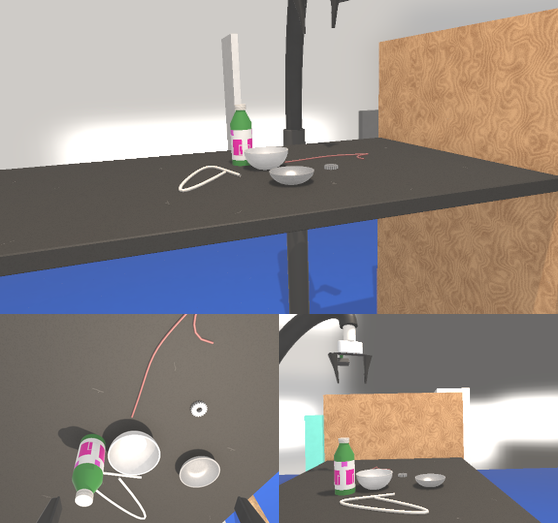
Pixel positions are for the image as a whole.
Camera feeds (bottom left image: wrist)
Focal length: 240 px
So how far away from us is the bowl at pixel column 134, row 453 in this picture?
Its depth is about 22.0 inches.
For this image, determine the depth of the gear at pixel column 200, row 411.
About 20.0 inches.
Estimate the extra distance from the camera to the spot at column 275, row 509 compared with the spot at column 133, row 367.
It's 67.9 inches farther away.
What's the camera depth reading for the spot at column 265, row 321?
16.8 inches from the camera.
